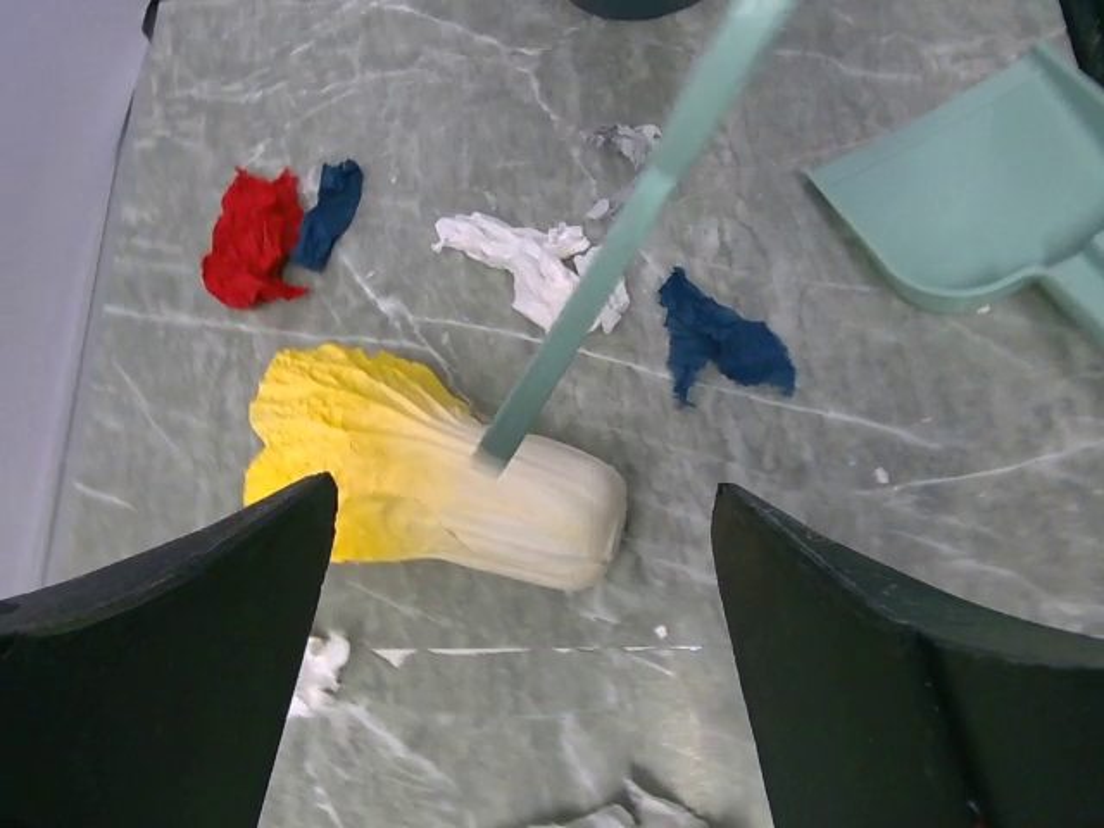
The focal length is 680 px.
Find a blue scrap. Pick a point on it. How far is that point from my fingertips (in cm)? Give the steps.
Where the fingertips would meet: at (522, 498), depth ~ 14.9 cm
Blue scrap: at (328, 219), depth ~ 49.4 cm
Forward = object depth - fingertip depth = 49.4 - 14.9 = 34.5 cm
Right of the fingertips ~ -15.6 cm
Down from the fingertips ~ -16.3 cm
Straight-line distance = sqrt(forward**2 + right**2 + down**2) = sqrt(34.5**2 + (-15.6)**2 + (-16.3)**2) = 41.2 cm
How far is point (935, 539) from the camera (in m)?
0.34
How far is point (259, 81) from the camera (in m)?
0.58
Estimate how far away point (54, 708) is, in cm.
6.6
